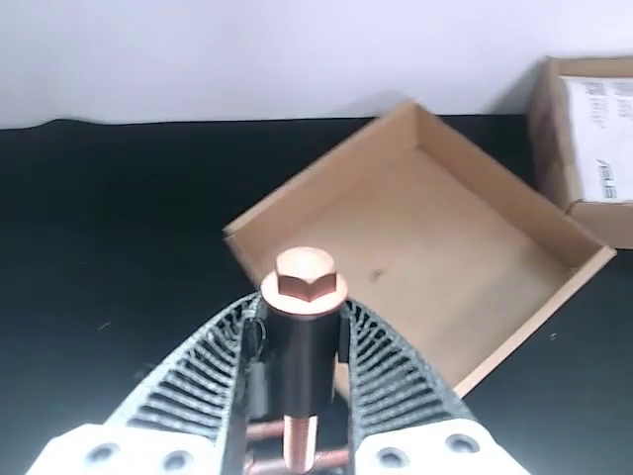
Tell me the distance between the camera and the black sleeve at column 302, row 359.
0.120 meters
The spot at pixel column 219, row 364 or the spot at pixel column 312, row 383: which one is farther away from the camera?
the spot at pixel column 312, row 383
What's the z-distance of the spot at pixel column 401, row 370 from the camera?
0.097 meters
What's the additional depth of the spot at pixel column 403, row 81 compared with the spot at pixel column 535, row 334?
0.071 meters
Please report the distance between the lens and the spot at pixel column 120, row 108.
0.371 meters
